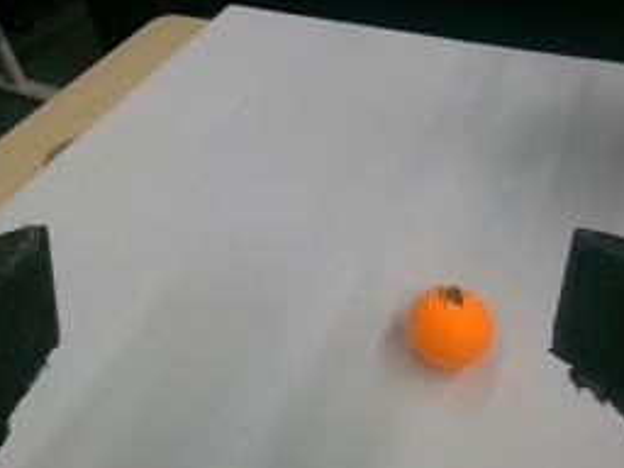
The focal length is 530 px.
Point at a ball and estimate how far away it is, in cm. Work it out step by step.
Pixel: (449, 327)
Edge pixels: (405, 327), (493, 327)
Size in the image = 493 - 405 = 88 px
Real size ≈ 4.0 cm
Depth = focal length * real size / size in the image = 530 * 4.0 / 88 = 24.1 cm
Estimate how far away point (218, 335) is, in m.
0.298
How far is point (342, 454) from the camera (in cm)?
24.7
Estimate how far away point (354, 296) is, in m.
0.306
